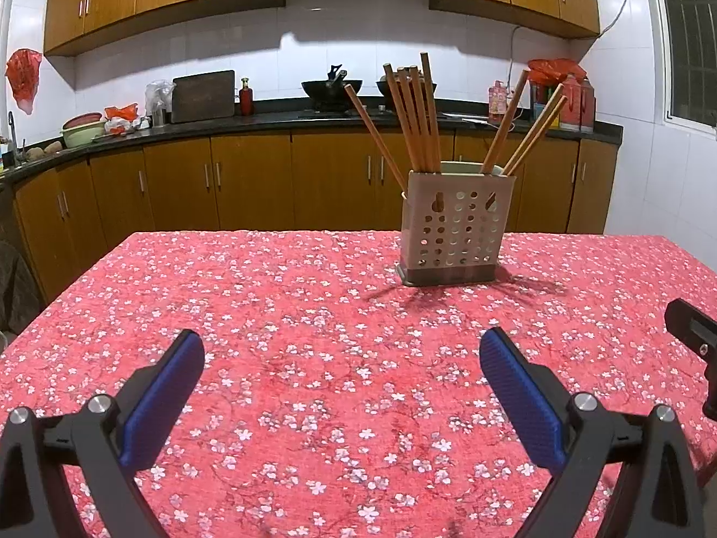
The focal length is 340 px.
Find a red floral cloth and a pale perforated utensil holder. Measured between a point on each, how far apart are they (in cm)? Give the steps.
Red floral cloth: pixel (342, 442), depth ≈ 21.0 cm
Pale perforated utensil holder: pixel (454, 212), depth ≈ 37.1 cm
Difference in the image plane ≈ 21.8 cm
Depth difference = 37.1 - 21.0 = 16.1 cm
Total distance = √(difference in the image plane² + depth difference²) = √(21.8² + 16.1²) = 27.1 cm
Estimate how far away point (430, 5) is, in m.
1.655
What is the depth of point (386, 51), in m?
1.788
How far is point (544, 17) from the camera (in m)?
1.415
